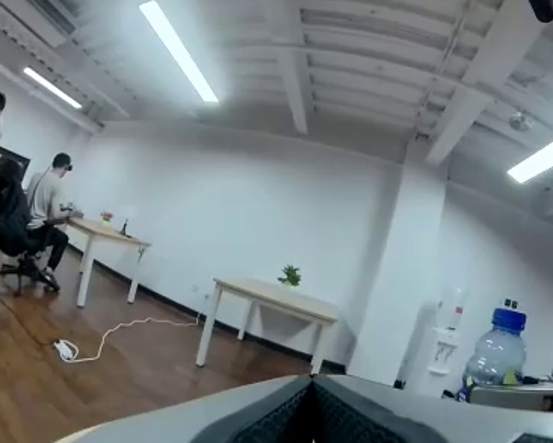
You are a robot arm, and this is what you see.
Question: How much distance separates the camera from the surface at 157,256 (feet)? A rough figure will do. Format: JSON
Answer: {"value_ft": 10}

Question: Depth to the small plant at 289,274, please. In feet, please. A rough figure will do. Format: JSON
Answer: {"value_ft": 7}

